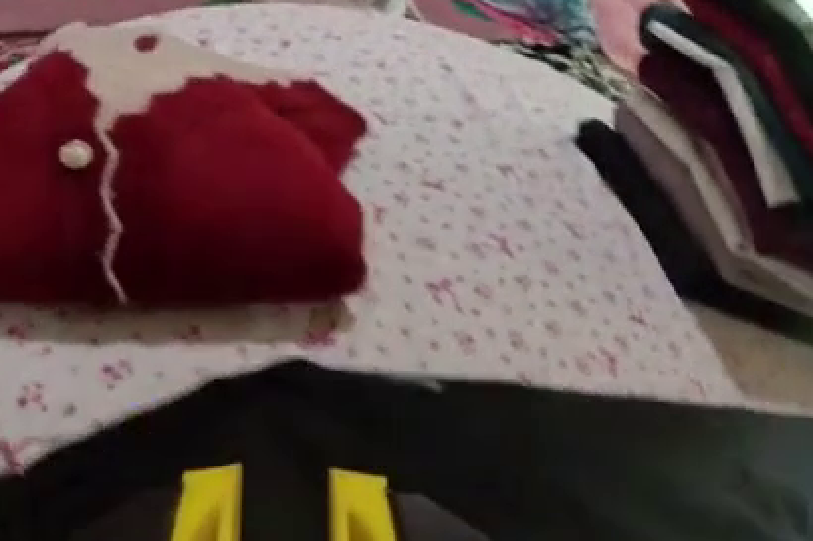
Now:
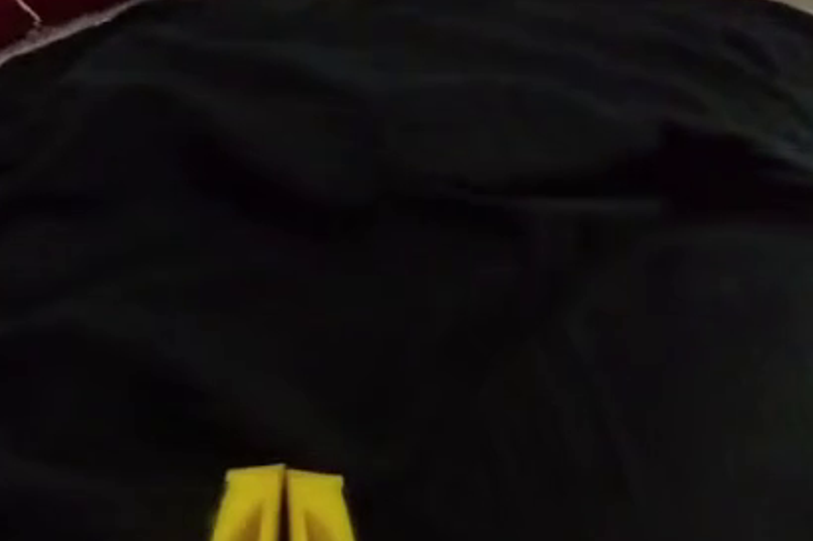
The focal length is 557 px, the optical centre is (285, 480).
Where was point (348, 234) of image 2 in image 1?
out of view
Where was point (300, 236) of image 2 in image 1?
out of view
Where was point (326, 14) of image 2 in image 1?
[504, 475]
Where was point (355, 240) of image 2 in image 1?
out of view
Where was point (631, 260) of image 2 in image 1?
out of view
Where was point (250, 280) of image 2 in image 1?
out of view
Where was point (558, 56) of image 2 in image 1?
out of view
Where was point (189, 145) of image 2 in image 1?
out of view
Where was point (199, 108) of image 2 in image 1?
out of view
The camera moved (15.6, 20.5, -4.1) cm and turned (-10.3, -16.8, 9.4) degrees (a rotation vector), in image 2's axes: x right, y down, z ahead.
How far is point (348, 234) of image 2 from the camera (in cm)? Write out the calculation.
In image 1: out of view, so can't triangulate
Depth by eye ≈ 20.7 cm
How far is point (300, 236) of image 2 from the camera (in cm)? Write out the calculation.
In image 1: out of view, so can't triangulate
Depth by eye ≈ 21.1 cm
